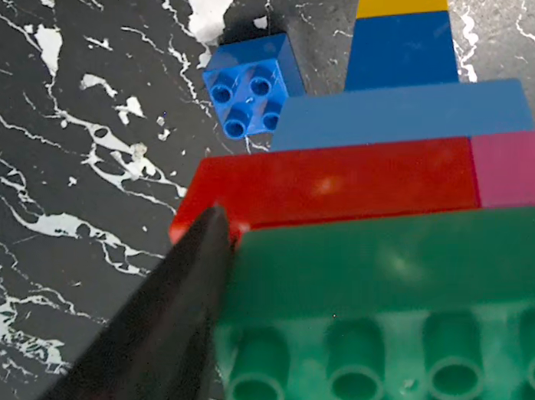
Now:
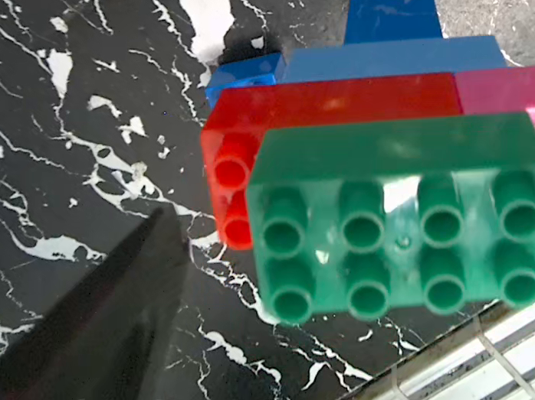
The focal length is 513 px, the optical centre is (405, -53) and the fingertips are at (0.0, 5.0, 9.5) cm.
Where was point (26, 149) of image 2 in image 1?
[20, 127]
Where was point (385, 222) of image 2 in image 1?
[383, 371]
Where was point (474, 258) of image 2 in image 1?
[498, 398]
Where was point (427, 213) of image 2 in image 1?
[436, 364]
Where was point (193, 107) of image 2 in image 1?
[193, 89]
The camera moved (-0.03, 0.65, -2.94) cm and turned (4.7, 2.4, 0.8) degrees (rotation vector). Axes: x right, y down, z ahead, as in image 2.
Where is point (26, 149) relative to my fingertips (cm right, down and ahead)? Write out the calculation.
In image 1: (20, 127)
Lens distortion: small
With the camera's turn undone = (20, 127) rotated by (-4.7, -2.4, -0.8) degrees = (-26, 189)
Shift in x = -26 − 26 = -52 px
Pixels from centre = -26 − 405 = -431 px
Depth = (focal length × move right − pixels from centre × move ahead) ÷ shift = (513 × (-0.03) − (-431) × (-2.94)) ÷ (-52) = (-15.39 − 1267.14) ÷ (-52) = -1282.53 ÷ (-52) = 24.7 cm
Right of the camera ≈ -18.2 cm
Down from the camera ≈ 9.2 cm
From the fingertips = (right, down, depth) − fingertips = (-18.2, 9.2, 24.7) − (0.0, 5.0, 9.5) = (-18.2, 4.2, 15.2) cm
Would closing now pinch that exact spot? no
